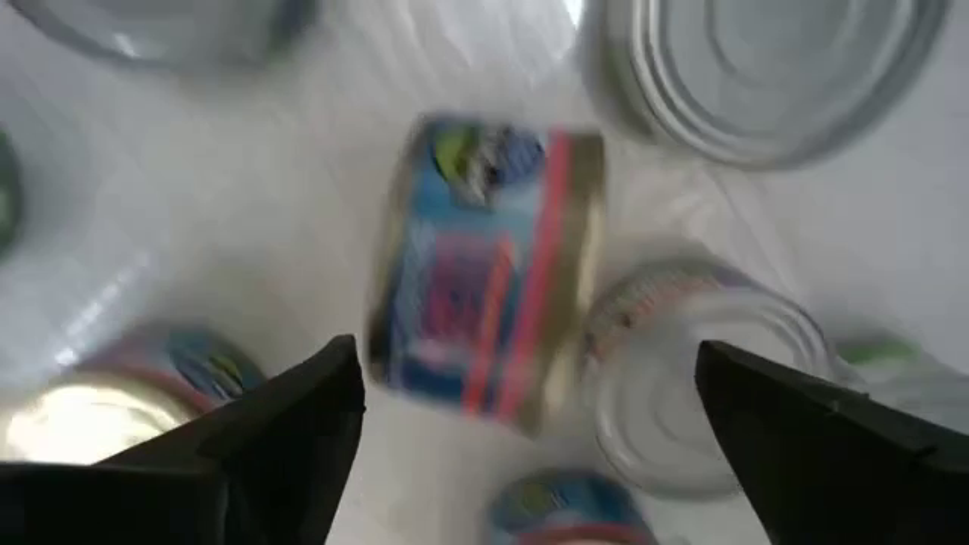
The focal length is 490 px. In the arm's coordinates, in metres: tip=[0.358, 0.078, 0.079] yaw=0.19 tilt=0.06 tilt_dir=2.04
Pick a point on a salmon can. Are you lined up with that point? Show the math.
Salmon can: pixel (482, 292)
Where the gripper would land: (540, 359)
Gap right in the picture ≈ -0.013 m
Gap up in the picture ≈ 0.016 m
Picture right, in the arm's axes = (cos(yaw), sin(yaw)) = (cos(0.19), sin(0.19)) = (0.982, 0.189)
Picture up, in the arm's axes = (-sin(yaw), cos(yaw)) = (-0.189, 0.982)
Move = gap right × picture right + gap up × picture up = -0.013 × (0.982, 0.189) + 0.016 × (-0.189, 0.982) = (-0.016, 0.013) m
Goal = tip + move = (0.358, 0.078) + (-0.016, 0.013) = (0.342, 0.091) m
Distance to move = √((-0.016)² + 0.013²) = 0.021 m
Lined up (within 0.02 m)? 0.021 ≥ 0.02, so no
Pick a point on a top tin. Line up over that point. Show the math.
Top tin: pixel (759, 77)
Where the gripper would land: (540, 359)
Gap right in the picture ≈ 0.063 m
Gap up in the picture ≈ 0.062 m
Picture right, in the arm's axes = (cos(yaw), sin(yaw)) = (cos(0.19), sin(0.19)) = (0.982, 0.189)
Picture up, in the arm's axes = (-sin(yaw), cos(yaw)) = (-0.189, 0.982)
Move = gap right × picture right + gap up × picture up = 0.063 × (0.982, 0.189) + 0.062 × (-0.189, 0.982) = (0.050, 0.073) m
Goal = tip + move = (0.358, 0.078) + (0.050, 0.073) = (0.408, 0.151) m
Distance to move = √(0.050² + 0.073²) = 0.088 m
Lined up before the move (within 0.02 m)? 0.088 ≥ 0.02, so no
